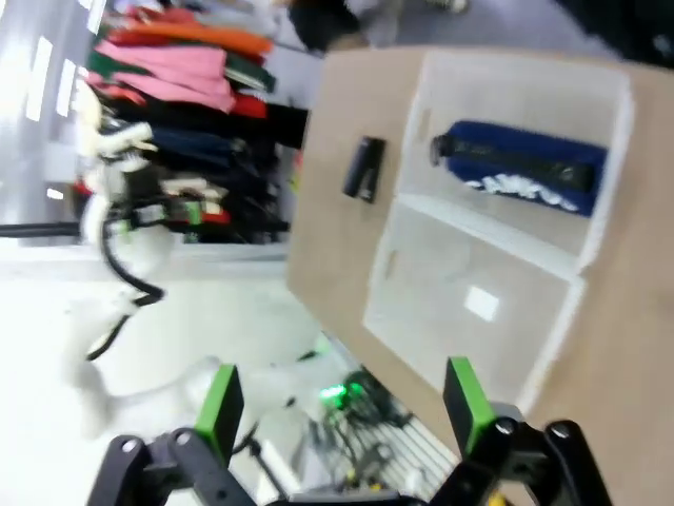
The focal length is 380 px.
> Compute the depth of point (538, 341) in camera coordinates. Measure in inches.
16.8 inches
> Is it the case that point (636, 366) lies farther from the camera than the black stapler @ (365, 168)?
no
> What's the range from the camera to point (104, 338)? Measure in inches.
27.2 inches
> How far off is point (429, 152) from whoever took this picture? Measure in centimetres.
52.9 centimetres
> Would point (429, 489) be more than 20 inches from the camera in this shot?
yes
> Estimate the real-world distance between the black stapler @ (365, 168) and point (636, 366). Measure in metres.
0.519 metres
